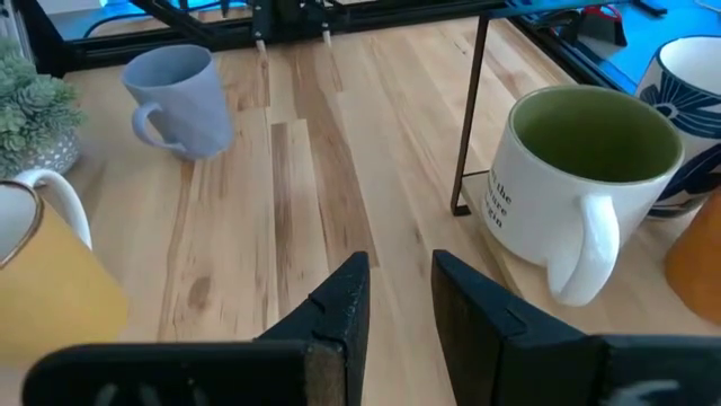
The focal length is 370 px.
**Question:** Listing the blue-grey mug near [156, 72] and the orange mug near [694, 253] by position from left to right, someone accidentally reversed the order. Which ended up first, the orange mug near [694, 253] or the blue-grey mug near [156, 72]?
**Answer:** the orange mug

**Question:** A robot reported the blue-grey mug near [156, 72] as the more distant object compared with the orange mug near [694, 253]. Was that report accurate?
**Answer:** yes

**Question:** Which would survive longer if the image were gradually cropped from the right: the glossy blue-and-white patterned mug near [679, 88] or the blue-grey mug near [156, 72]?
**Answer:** the blue-grey mug

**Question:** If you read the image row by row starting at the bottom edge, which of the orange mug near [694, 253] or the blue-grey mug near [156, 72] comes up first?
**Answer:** the orange mug

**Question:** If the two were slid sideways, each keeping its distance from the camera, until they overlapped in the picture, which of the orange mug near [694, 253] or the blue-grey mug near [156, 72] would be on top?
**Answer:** the orange mug

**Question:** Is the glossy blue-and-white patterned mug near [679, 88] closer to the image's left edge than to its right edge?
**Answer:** no

